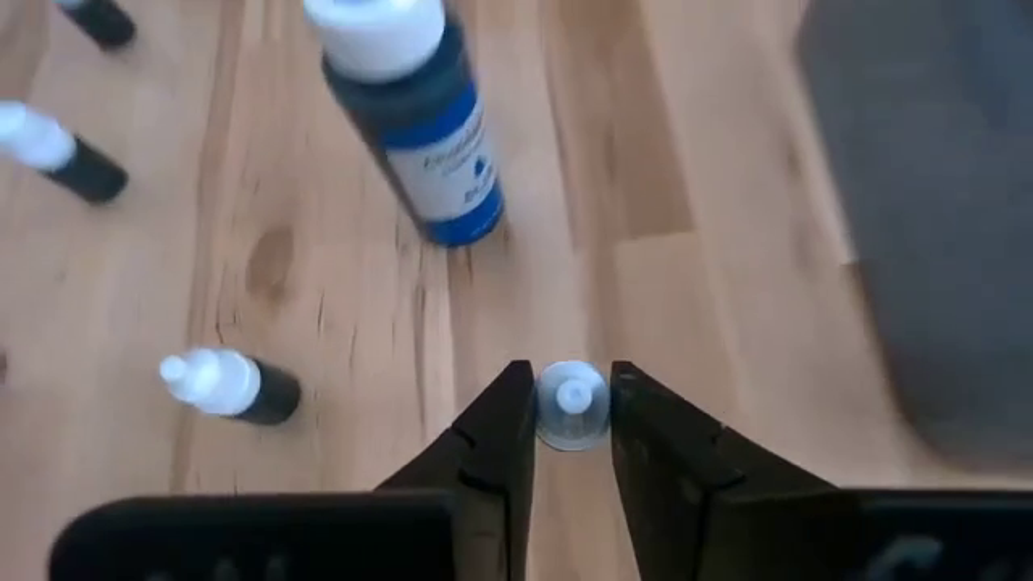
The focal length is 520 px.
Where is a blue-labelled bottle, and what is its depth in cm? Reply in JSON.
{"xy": [396, 63], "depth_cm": 10.9}
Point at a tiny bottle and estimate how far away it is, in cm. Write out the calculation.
Position in the image: (223, 381)
Endpoints: (223, 415), (237, 352)
Size in pixels = √((237 − 223)² + (415 − 352)²) = 65 px
Physical size ≈ 1.8 cm
Depth = focal length × physical size / size in pixels = 520 × 1.8 / 65 = 14.4 cm
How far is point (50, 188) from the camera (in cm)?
21.1
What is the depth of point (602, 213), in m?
0.188
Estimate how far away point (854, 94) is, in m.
0.197
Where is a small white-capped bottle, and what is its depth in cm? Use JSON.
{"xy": [572, 389], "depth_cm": 9.6}
